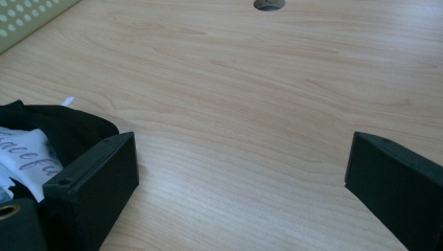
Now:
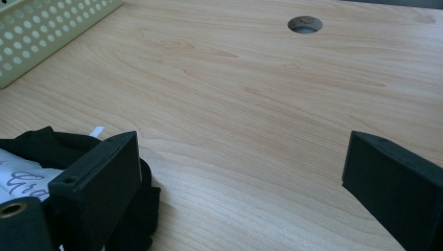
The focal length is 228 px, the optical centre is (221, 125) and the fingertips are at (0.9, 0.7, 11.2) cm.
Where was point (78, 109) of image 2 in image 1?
[50, 88]
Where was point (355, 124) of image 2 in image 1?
[310, 86]
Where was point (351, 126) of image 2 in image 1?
[306, 87]
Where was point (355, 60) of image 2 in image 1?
[313, 32]
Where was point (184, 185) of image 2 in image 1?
[154, 147]
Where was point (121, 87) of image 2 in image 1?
[93, 66]
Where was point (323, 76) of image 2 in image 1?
[283, 47]
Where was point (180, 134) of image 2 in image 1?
[149, 103]
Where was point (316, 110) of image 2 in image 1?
[275, 76]
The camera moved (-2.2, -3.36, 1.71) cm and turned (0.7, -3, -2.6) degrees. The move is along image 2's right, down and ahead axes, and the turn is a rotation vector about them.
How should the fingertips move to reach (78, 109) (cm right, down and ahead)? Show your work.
In image 1: (50, 88)
Lens distortion: small
Corrected for the turn = (50, 88) rotated by (-0.7, 3, 2.6) degrees = (70, 85)
Shift in y = 85 − 109 = -24 px
Pixels from centre = 85 − 125 = -40 px
Depth = (focal length × move down − pixels from centre × move ahead) ÷ shift = (228 × (-3.36) − (-40) × 1.71) ÷ (-24) = (-766.08 − (-68.4)) ÷ (-24) = -697.68 ÷ (-24) = 29.1 cm
Right of the camera = (x − centre x) × depth ÷ focal length = (78 − 221) × 29.1 ÷ 228 = -18.3 cm
Down from the camera = (y − centre y) × depth ÷ focal length = (109 − 125) × 29.1 ÷ 228 = -2.0 cm
Offset = (right, down, depth) − fingertips = (-18.3, -2.0, 29.1) − (0.9, 0.7, 11.2) = (-19.2, -2.7, 17.9) cm
Is that point where the fingertips would close? no
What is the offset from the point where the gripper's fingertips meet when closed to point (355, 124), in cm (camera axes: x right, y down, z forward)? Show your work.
In image 1: (310, 86)
Lens distortion: small
Corrected for the turn = (310, 86) rotated by (-0.7, 3, 2.6) degrees = (326, 92)
Shift in y = 92 − 124 = -32 px
Pixels from centre = 92 − 125 = -33 px
Depth = (focal length × move down − pixels from centre × move ahead) ÷ shift = (228 × (-3.36) − (-33) × 1.71) ÷ (-32) = (-766.08 − (-56.43)) ÷ (-32) = -709.65 ÷ (-32) = 22.2 cm
Right of the camera ≈ 13.2 cm
Down from the camera ≈ 0.0 cm
Offset = (right, down, depth) − fingertips = (13.2, 0.0, 22.2) − (0.9, 0.7, 11.2) = (12.3, -0.7, 11.0) cm
Is that point where the fingertips would close? no
